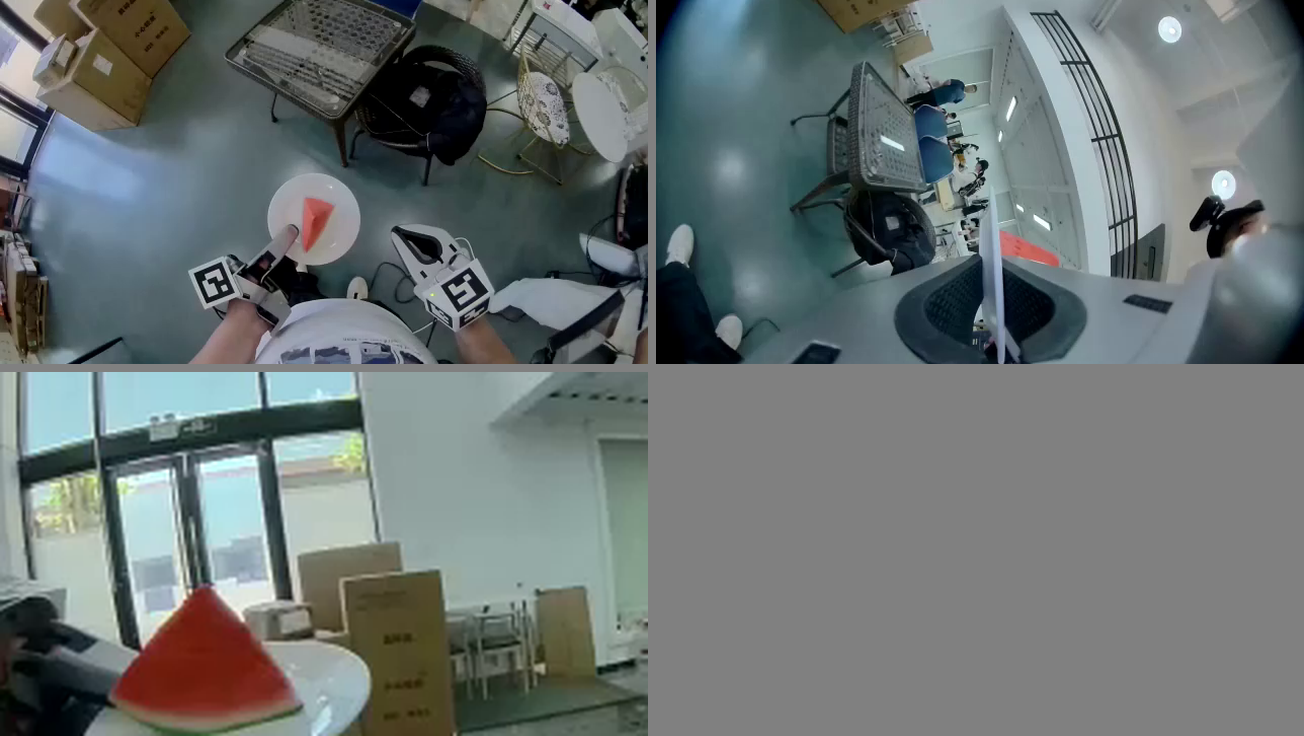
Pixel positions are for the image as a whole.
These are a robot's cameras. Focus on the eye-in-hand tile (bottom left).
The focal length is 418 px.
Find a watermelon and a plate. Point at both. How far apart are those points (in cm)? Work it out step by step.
Watermelon: pixel (207, 667), depth ≈ 19.7 cm
Plate: pixel (315, 698), depth ≈ 21.3 cm
Gap across the image ≈ 5.4 cm
Depth gap = 21.3 - 19.7 = 1.6 cm
Total distance = √(gap across the image² + depth gap²) = √(5.4² + 1.6²) = 5.6 cm
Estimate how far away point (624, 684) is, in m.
3.623
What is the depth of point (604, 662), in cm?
425.5
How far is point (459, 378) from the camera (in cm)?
379.8
